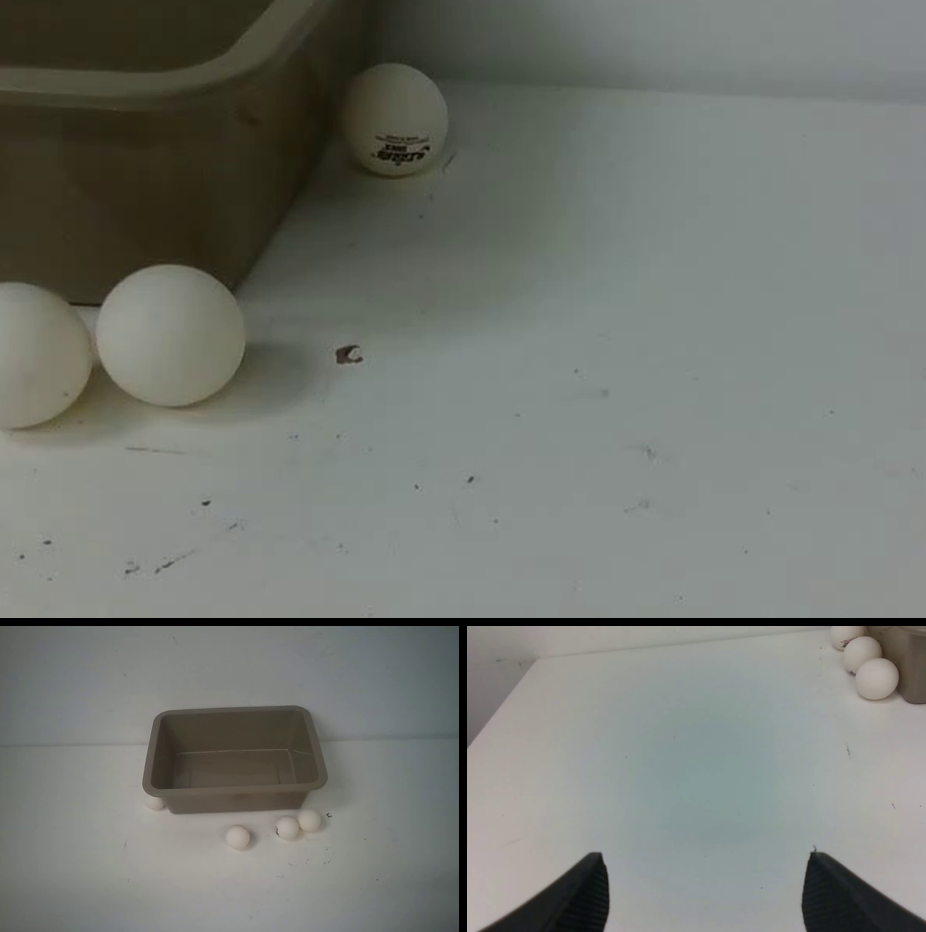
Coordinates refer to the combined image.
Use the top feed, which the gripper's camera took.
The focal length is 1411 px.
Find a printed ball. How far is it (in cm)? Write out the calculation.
Pixel: (396, 120)
Edges: (395, 64), (395, 178)
Size in pixels = 178 − 64 = 114 px
Real size ≈ 4.1 cm
Depth = focal length × real size / size in pixels = 1411 × 4.1 / 114 = 50.7 cm
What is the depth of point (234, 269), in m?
0.45
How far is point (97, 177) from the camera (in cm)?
40.9
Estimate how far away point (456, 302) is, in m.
0.46
